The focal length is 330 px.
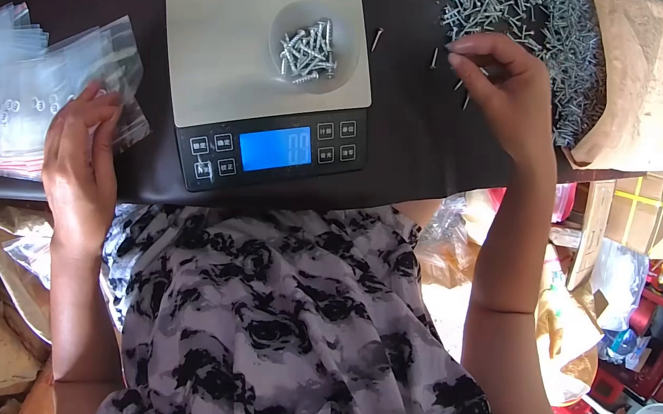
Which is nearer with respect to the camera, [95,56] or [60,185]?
[60,185]

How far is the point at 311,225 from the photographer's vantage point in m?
0.393

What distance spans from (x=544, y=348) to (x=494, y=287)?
499mm

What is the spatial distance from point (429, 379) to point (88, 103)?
34.6 centimetres

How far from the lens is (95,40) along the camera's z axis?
0.200 m

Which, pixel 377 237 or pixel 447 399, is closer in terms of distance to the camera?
pixel 447 399

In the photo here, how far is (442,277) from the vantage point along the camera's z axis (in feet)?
1.927

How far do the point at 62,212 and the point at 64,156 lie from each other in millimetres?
46

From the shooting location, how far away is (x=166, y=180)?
10.34 inches

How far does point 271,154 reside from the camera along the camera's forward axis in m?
0.269

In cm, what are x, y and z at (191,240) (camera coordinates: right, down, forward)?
(-15.6, 4.1, 34.5)

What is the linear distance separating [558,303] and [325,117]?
742mm

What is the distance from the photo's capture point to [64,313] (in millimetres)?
207

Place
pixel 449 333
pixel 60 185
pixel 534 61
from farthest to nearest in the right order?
pixel 449 333 → pixel 534 61 → pixel 60 185

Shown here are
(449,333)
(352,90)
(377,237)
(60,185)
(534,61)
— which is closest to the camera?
(60,185)

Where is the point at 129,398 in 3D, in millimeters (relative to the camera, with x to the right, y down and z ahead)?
(-149, 156, 184)

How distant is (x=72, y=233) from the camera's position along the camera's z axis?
0.626 feet

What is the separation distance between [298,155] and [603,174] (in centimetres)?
58.4

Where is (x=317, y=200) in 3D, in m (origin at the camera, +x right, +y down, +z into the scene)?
(-0.013, -0.006, 0.310)

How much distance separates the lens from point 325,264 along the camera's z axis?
33.7 centimetres

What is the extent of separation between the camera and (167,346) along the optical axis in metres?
0.226

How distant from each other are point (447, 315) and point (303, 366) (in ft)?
1.170
